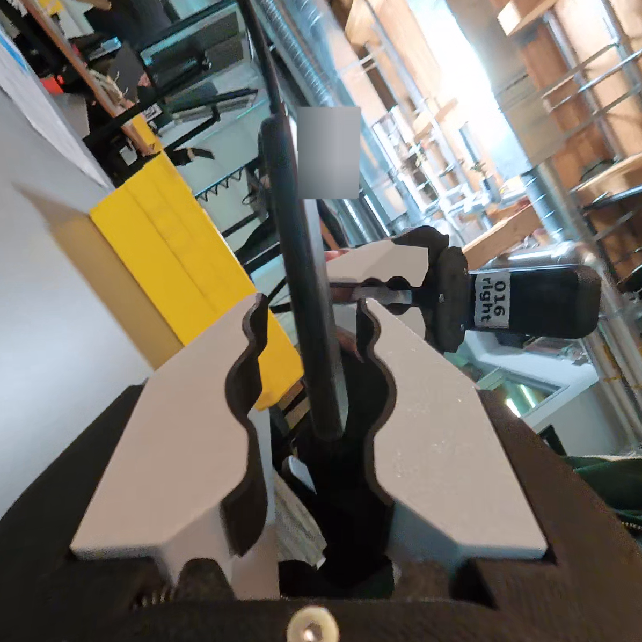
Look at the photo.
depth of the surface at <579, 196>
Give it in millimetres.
Approximately 3131 millimetres.
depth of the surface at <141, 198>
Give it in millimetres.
Approximately 458 millimetres.
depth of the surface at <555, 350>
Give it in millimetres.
Approximately 3867 millimetres.
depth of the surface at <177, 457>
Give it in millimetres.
Approximately 76 millimetres.
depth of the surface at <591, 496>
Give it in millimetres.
Approximately 69 millimetres.
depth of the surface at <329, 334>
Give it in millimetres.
Approximately 143 millimetres.
